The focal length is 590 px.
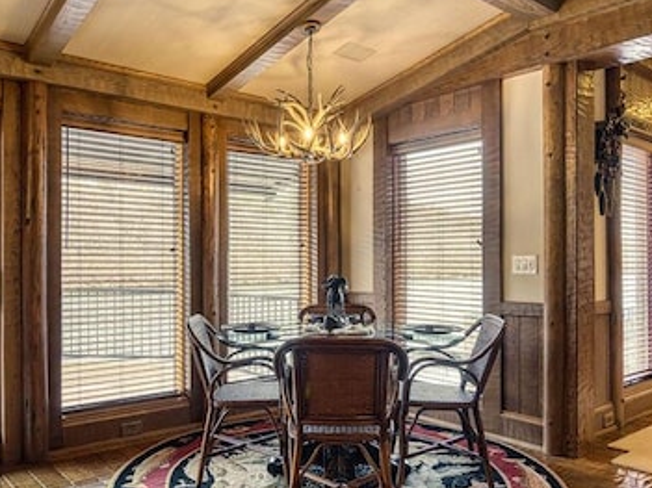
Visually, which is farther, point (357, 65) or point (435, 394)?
point (357, 65)

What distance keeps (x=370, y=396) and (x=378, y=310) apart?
2271 millimetres

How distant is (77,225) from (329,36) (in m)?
2.10

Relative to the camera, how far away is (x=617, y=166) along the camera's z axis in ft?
13.6

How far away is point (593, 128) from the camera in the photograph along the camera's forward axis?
4.00 meters

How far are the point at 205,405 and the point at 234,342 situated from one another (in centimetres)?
154

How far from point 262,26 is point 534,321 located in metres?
2.61

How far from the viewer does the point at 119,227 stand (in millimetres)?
4020

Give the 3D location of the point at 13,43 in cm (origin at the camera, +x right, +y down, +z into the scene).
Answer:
(-188, -120, 349)

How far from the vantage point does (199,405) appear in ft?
14.2

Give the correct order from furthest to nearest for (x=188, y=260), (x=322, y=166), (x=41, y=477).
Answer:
(x=322, y=166) → (x=188, y=260) → (x=41, y=477)

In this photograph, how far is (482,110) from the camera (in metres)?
4.26

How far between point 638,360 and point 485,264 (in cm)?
161

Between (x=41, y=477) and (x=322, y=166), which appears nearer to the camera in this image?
(x=41, y=477)

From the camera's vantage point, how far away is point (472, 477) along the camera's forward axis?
3296 millimetres

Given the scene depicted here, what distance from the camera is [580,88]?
152 inches

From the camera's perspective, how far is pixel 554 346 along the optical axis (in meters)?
3.75

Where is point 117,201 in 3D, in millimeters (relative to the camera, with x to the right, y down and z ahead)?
(-1446, -294, 4021)

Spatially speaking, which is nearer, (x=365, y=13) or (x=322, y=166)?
(x=365, y=13)

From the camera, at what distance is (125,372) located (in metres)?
4.00

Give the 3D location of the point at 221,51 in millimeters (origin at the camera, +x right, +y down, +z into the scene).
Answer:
(-710, -1304, 3980)

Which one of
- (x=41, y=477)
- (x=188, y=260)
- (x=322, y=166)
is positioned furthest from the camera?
(x=322, y=166)

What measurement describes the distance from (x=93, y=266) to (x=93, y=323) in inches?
15.3
